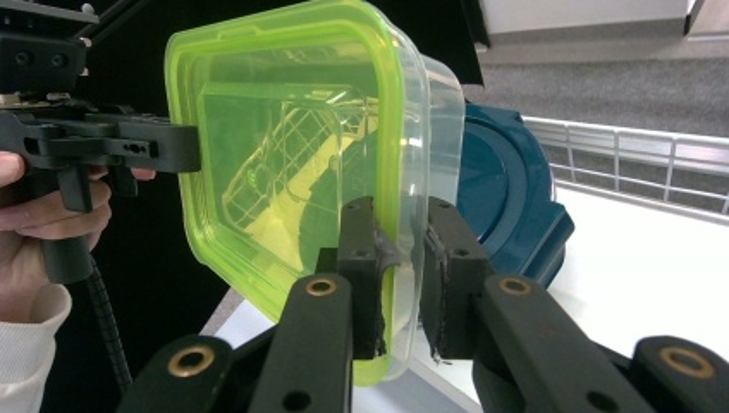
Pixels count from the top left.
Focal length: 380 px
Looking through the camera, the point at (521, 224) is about 7 in away.
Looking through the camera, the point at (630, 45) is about 56 in away.
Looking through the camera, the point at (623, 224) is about 9 in away.
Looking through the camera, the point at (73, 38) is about 9 in away.
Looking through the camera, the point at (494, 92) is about 64 in away.
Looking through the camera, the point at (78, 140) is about 7 in away.
